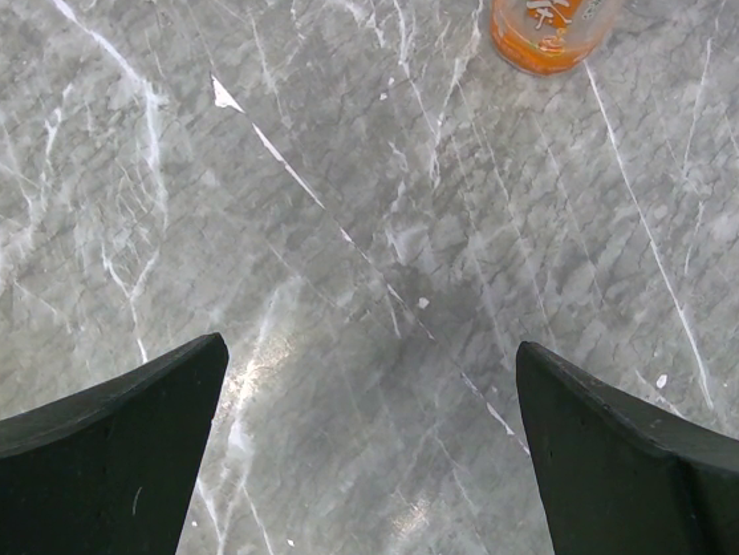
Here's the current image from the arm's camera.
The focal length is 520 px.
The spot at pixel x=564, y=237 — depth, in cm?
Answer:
I'd estimate 29.4 cm.
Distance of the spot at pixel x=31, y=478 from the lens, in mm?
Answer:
Looks like 71 mm.
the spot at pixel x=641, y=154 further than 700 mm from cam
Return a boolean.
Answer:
False
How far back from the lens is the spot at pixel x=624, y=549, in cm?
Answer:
I'd estimate 7.9 cm.
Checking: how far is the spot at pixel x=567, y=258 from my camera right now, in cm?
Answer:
Roughly 29.3 cm from the viewpoint.
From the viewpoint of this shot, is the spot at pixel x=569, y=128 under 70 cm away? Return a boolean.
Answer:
True
